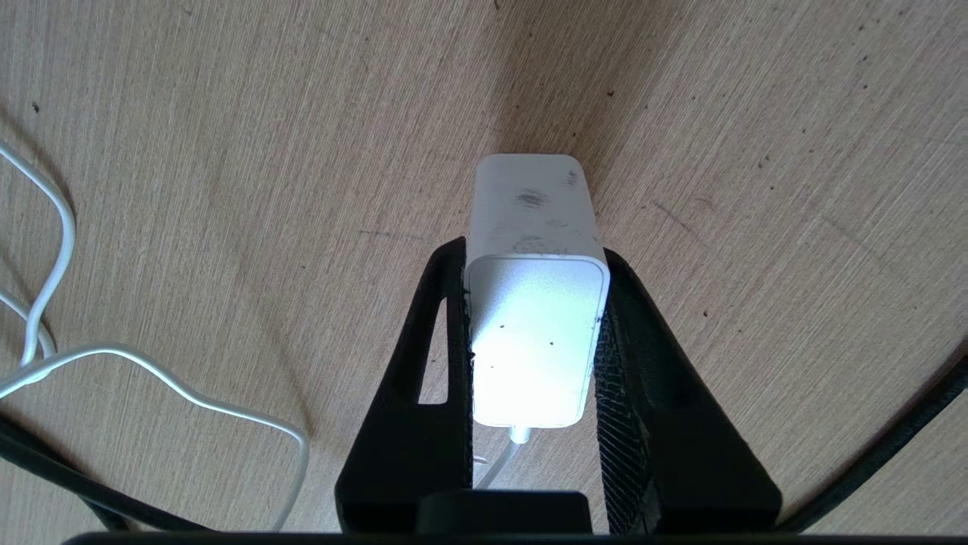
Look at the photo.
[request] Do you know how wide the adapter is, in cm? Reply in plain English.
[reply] Close to 3.0 cm.
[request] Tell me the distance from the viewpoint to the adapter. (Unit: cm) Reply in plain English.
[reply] It's roughly 10.9 cm from the lens.
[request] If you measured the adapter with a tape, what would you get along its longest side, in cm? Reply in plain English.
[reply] 7.0 cm, roughly.
